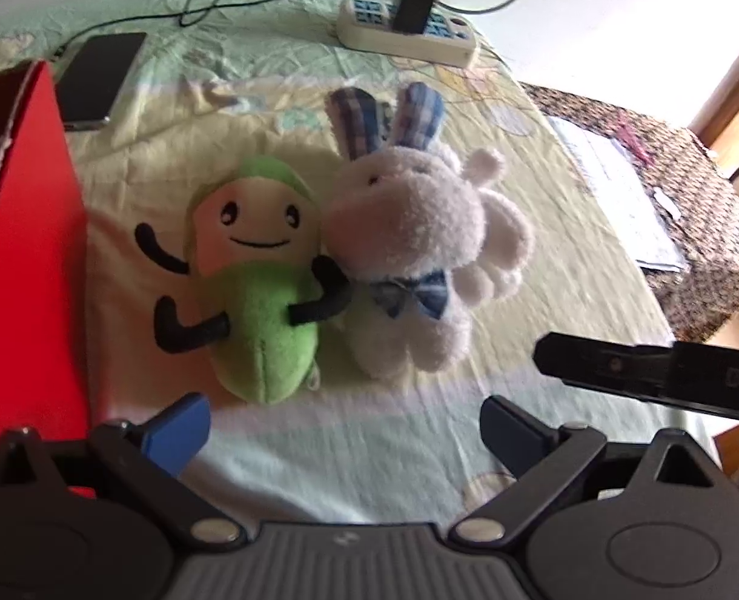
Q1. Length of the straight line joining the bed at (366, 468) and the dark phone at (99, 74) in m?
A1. About 0.406 metres

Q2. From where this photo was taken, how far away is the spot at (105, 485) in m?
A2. About 0.078 metres

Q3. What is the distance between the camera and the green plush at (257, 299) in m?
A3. About 0.198 metres

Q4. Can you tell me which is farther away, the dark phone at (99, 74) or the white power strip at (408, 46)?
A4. The white power strip

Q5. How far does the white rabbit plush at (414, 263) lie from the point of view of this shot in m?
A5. About 0.203 metres

